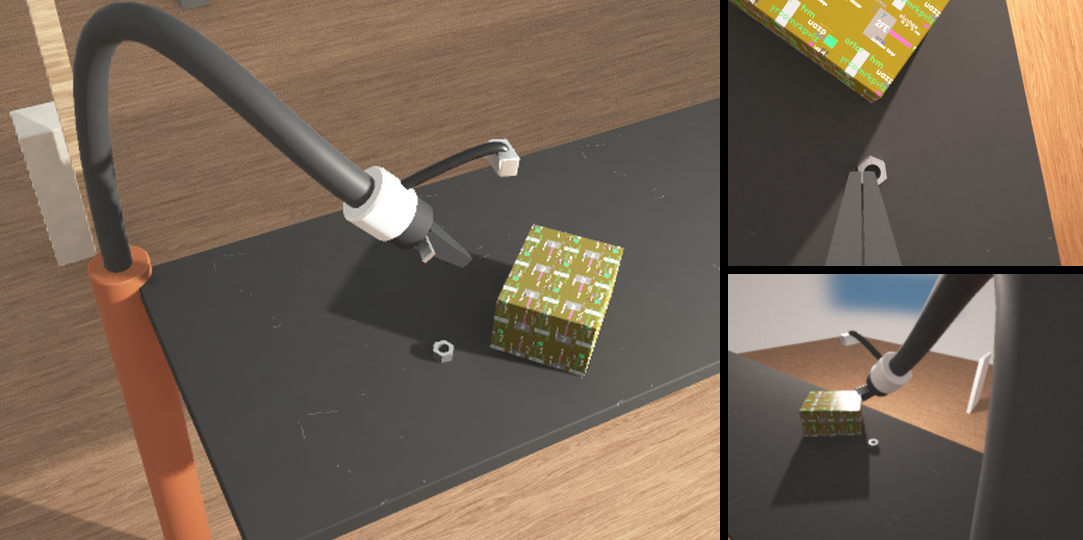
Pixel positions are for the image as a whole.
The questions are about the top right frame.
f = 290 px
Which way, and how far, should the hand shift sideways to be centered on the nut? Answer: right 10 mm
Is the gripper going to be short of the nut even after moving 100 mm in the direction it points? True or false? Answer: false
